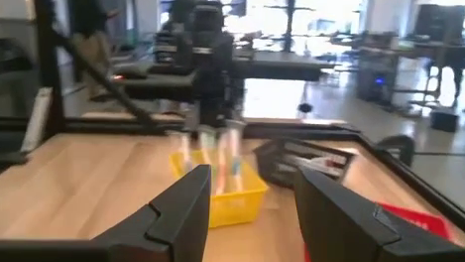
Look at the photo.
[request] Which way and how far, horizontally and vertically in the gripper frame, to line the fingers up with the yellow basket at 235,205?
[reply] Left by 0.3cm and down by 19.7cm.
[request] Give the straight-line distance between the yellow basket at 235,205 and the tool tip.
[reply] 32.8cm.
